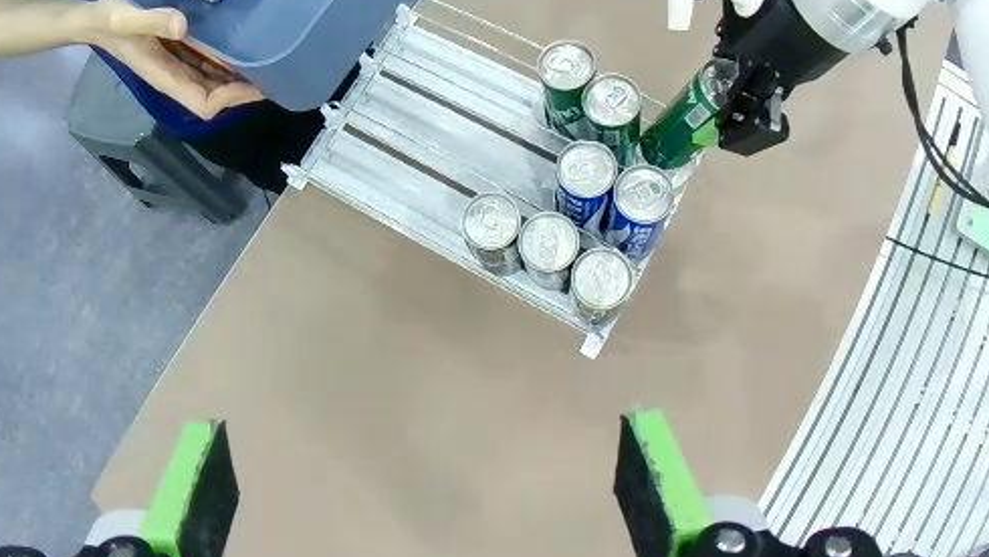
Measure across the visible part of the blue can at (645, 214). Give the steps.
Actual span ≈ 4.7 cm
Endpoints: (612, 206), (667, 220)
Apparent span = √((667 − 612)² + (220 − 206)²) = 57 px
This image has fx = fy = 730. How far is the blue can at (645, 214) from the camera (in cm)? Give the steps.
Depth = focal length × actual span / apparent span = 730 × 4.7 / 57 = 60.2 cm
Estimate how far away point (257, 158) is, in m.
1.042
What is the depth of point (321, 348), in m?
0.735
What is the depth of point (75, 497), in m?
1.581
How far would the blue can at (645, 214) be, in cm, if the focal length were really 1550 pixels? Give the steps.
Depth = focal length × actual span / apparent span = 1550 × 4.7 / 57 = 127.8 cm
